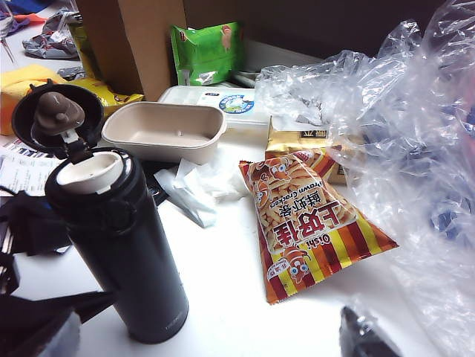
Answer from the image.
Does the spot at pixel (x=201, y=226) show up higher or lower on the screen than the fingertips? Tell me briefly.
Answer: In the picture, the spot at pixel (x=201, y=226) appears higher than the fingertips.
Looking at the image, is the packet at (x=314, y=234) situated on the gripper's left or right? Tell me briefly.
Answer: Right!
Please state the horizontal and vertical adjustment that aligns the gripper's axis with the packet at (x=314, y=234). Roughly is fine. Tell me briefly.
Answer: It's 8 cm to the right and 16 cm down.
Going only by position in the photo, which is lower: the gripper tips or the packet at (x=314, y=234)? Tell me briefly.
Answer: The gripper tips are lower in the photo.
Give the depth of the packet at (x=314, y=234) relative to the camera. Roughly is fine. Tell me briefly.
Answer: 36 cm.
